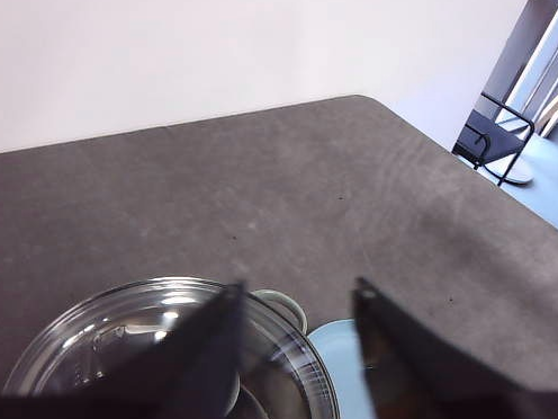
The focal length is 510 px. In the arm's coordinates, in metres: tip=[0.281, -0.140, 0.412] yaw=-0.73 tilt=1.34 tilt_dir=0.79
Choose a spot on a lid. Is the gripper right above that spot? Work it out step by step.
Lid: at (135, 339)
Where the gripper would land: below the image
Offset right in the image ≈ -0.078 m
Offset up in the image ≈ 0.191 m
Image right, in the arm's axes = (cos(yaw), sin(yaw)) = (cos(-0.73), sin(-0.73)) = (0.745, -0.667)
Image up, in the arm's axes = (-sin(yaw), cos(yaw)) = (0.667, 0.745)
Move = offset right · image right + offset up · image up = -0.078 · (0.745, -0.667) + 0.191 · (0.667, 0.745) = (0.069, 0.194) m
Target = tip + move = (0.281, -0.140) + (0.069, 0.194) = (0.350, 0.054) m
Distance to move = √(0.069² + 0.194²) = 0.206 m
Lined up (within 0.02 m)? 0.206 ≥ 0.02, so no
